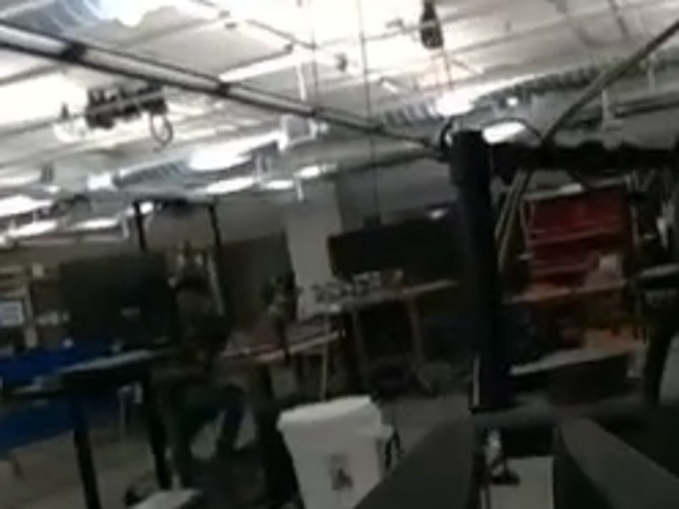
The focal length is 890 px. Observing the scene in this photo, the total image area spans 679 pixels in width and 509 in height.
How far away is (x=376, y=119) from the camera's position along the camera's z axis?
5.830 metres

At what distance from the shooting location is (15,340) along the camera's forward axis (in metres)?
5.568

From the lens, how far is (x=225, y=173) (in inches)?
231.10

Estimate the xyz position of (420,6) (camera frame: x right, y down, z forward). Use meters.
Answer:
(0.493, -1.476, 5.348)

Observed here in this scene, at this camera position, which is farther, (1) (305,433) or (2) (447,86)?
(2) (447,86)

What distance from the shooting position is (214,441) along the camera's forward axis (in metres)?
5.149

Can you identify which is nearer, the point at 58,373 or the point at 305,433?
the point at 305,433

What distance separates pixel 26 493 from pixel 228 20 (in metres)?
2.947

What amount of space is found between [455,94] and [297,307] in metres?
1.693

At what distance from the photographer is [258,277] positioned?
18.823 feet

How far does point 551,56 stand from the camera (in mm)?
5603

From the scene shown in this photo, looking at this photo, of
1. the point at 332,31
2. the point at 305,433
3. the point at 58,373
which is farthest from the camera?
the point at 332,31

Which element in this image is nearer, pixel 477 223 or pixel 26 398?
pixel 477 223

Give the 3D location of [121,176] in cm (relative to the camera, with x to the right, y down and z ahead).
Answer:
(-137.4, -49.3, 588.5)

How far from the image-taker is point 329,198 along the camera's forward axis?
19.088ft

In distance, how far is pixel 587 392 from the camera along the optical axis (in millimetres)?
1179

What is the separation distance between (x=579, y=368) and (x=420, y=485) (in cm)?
126.3

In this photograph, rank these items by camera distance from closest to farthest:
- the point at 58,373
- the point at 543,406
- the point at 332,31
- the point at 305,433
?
the point at 543,406
the point at 305,433
the point at 58,373
the point at 332,31

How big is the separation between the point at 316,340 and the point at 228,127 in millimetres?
1586

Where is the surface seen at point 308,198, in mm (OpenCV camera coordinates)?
(-189, -359, 5823)

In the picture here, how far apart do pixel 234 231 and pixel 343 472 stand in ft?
7.542

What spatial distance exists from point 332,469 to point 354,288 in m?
1.698

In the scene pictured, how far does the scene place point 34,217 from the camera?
5.889 metres
